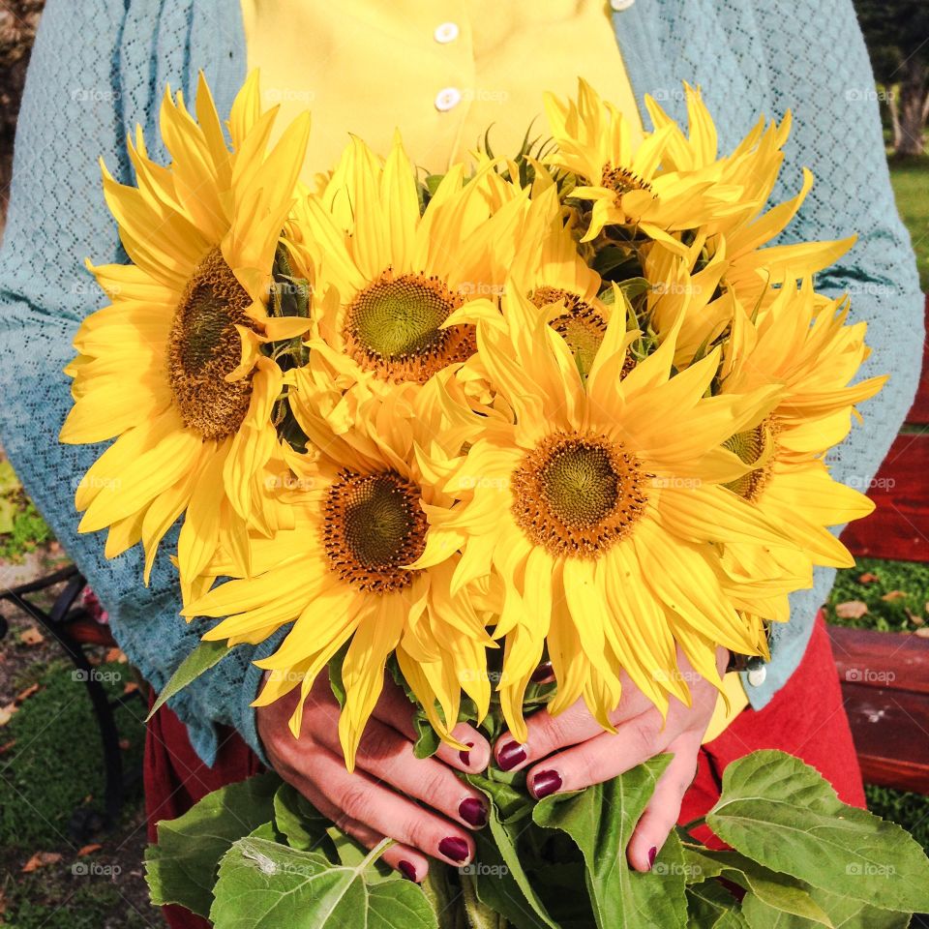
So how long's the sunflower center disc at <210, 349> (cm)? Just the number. 6.1
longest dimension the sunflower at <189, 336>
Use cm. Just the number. 16.2
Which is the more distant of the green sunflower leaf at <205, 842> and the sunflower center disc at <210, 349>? green sunflower leaf
